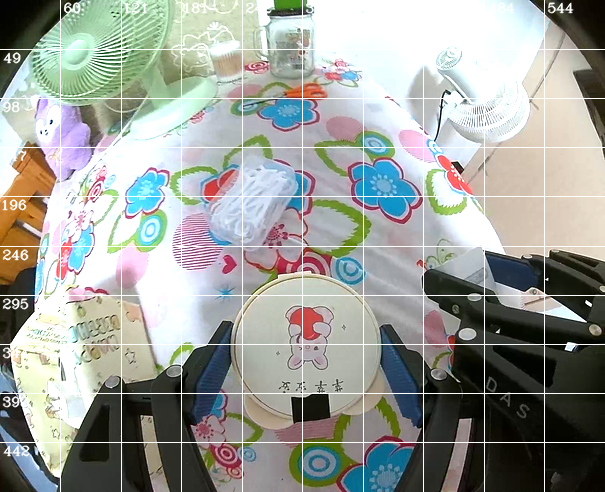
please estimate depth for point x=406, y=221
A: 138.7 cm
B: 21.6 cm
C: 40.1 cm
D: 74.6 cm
B: 21.6 cm

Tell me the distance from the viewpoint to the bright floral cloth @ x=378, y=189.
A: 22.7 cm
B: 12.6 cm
A: 22.7 cm

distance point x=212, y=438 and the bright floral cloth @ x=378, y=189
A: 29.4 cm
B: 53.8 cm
A: 29.4 cm

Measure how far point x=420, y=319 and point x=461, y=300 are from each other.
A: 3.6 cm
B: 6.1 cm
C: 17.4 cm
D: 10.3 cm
D: 10.3 cm

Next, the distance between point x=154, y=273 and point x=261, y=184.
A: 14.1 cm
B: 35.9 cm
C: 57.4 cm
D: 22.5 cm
A: 14.1 cm

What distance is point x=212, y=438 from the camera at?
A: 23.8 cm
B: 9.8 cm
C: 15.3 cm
C: 15.3 cm

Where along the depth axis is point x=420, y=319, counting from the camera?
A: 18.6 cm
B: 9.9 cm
A: 18.6 cm

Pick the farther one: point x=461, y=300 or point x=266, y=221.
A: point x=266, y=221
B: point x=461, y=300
A: point x=266, y=221

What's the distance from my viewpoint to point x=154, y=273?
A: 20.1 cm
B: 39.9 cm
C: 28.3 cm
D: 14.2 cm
A: 20.1 cm

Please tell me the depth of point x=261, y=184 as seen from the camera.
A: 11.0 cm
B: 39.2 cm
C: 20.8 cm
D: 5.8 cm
C: 20.8 cm

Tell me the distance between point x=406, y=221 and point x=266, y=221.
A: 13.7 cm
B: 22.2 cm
A: 13.7 cm

